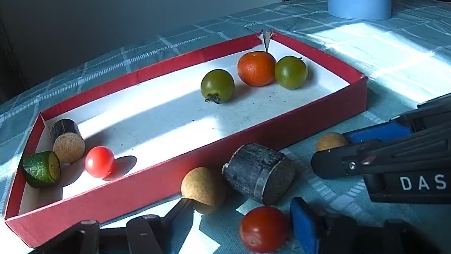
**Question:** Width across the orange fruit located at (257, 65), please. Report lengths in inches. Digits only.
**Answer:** 1.6

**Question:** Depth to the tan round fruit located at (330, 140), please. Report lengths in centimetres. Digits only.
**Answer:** 18.3

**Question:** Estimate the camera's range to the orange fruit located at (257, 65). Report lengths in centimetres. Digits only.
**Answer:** 29.5

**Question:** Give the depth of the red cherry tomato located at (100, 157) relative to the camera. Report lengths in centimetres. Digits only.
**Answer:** 20.8

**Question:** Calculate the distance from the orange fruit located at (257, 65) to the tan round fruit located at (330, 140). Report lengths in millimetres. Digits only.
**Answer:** 143

